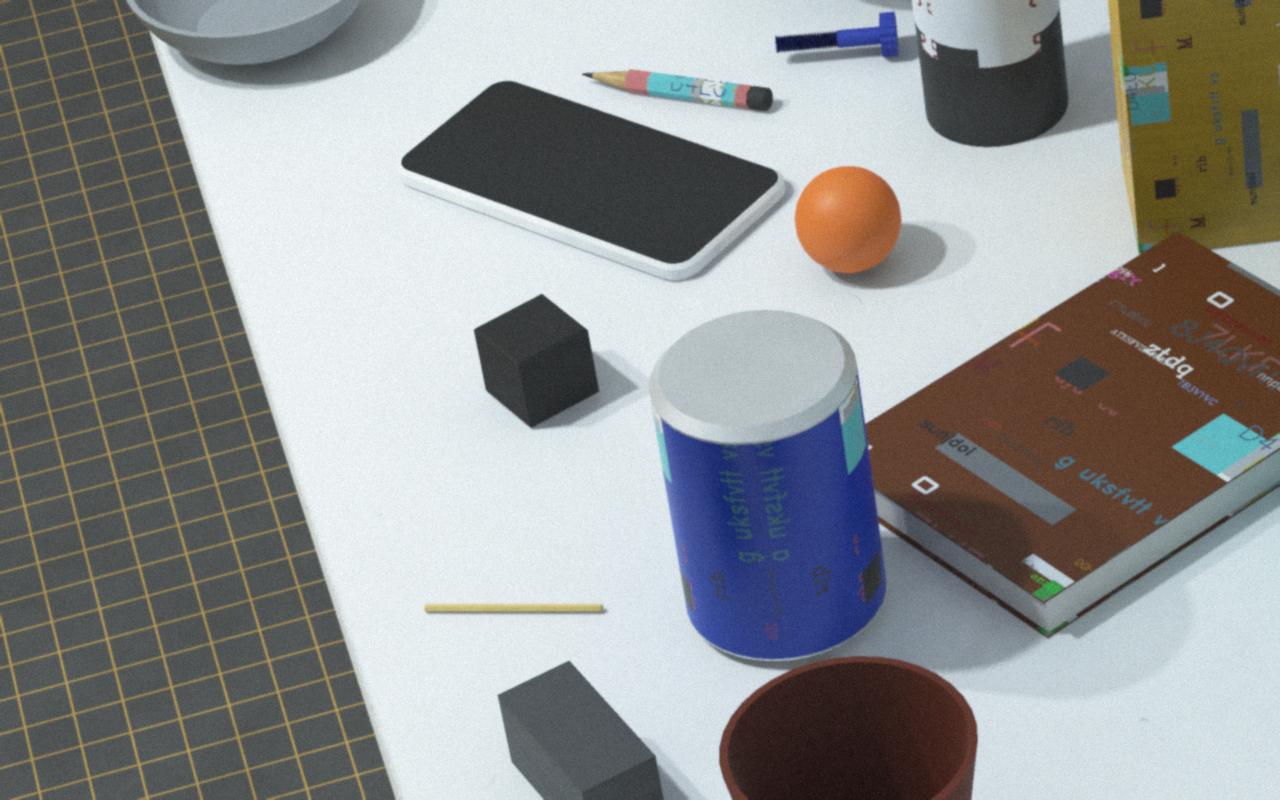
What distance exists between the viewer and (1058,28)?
5.987ft

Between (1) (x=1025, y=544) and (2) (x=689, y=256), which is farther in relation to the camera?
(2) (x=689, y=256)

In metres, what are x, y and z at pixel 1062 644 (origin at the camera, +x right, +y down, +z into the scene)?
(0.151, 0.088, 1.593)

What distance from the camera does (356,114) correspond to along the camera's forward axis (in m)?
1.921

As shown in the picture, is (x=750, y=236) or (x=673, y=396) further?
(x=750, y=236)

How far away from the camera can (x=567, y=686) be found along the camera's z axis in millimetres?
1562

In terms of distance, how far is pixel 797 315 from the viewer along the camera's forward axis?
158.4 cm

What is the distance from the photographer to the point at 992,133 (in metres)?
1.833

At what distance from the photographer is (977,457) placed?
1.654 metres

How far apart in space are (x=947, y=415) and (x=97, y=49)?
190.5 centimetres

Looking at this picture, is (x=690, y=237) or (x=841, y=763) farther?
(x=690, y=237)

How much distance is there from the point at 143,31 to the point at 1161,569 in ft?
6.540

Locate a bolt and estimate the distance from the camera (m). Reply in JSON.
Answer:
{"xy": [847, 38], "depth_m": 1.894}

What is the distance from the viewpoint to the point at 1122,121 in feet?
5.788

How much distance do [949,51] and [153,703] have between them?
1.185 m

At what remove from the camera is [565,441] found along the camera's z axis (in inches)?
67.85

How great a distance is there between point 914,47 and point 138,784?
107.3 cm

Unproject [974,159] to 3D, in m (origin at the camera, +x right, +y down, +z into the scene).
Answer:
(0.138, -0.099, 1.832)

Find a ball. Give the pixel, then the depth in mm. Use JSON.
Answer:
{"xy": [848, 219], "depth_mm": 1754}
